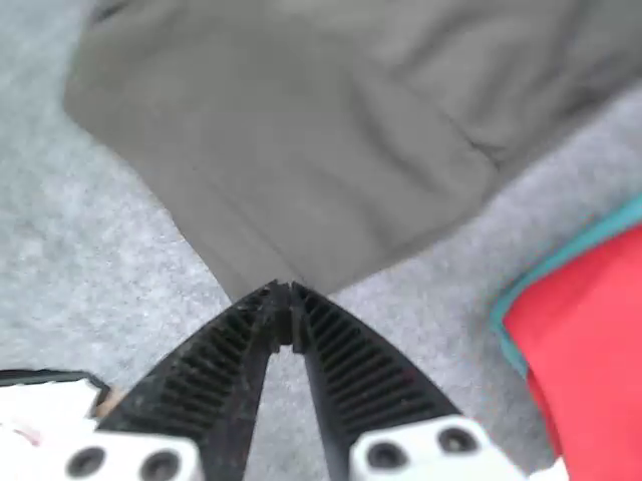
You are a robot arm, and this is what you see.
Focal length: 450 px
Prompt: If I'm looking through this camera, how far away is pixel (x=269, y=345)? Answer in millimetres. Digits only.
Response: 121

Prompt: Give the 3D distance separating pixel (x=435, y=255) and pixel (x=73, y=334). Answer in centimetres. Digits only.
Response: 15.7

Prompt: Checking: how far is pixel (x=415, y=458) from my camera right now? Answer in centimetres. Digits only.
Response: 7.1

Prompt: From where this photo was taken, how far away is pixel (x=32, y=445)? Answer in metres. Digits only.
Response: 0.209

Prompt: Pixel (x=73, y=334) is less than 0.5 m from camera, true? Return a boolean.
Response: True

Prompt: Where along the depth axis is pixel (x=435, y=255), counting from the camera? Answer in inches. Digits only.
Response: 7.1

